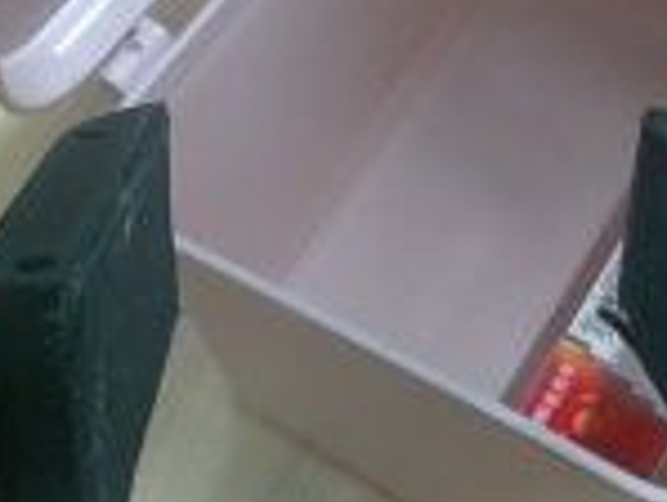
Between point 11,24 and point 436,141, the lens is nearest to point 11,24.
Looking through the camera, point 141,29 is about 9.0 inches away.
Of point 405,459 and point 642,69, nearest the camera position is point 405,459.
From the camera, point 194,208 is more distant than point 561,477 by 3.1 inches.
